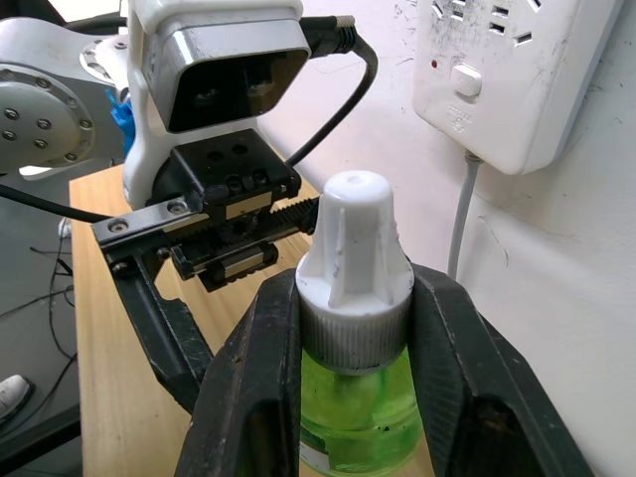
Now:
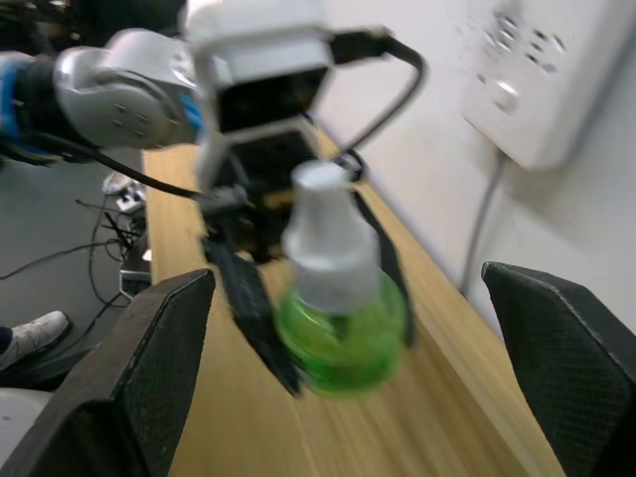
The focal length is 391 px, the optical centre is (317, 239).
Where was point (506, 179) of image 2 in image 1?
[480, 185]
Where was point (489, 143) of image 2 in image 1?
[454, 144]
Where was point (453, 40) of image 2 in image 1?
[393, 21]
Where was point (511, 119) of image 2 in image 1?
[478, 111]
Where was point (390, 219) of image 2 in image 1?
hidden
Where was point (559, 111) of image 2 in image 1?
[543, 94]
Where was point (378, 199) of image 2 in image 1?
hidden
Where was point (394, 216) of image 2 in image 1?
hidden
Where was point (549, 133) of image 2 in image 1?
[532, 125]
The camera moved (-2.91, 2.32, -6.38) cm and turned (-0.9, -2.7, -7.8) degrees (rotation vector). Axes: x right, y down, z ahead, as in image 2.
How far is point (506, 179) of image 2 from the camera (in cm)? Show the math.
Match in image 1: (480, 185)
Lens distortion: small
With the camera's turn undone = (480, 185) rotated by (0.9, 2.7, 7.8) degrees = (509, 202)
Disparity in y = 202 - 179 = 23 px
Pixels from centre = 202 - 239 = -37 px
Depth = (focal length * move down - pixels from centre * move ahead) / disparity = (391 * 2.32 - (-37) * (-6.38)) / 23 = (907.12 - 236.06) / 23 = 671.06 / 23 = 29.2 cm
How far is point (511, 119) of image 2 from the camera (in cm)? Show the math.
Match in image 1: (478, 111)
Lens distortion: small
With the camera's turn undone = (478, 111) rotated by (0.9, 2.7, 7.8) degrees = (518, 126)
Disparity in x = 518 - 511 = 7 px, too small to triangulate
Depth ~ 24.3 cm
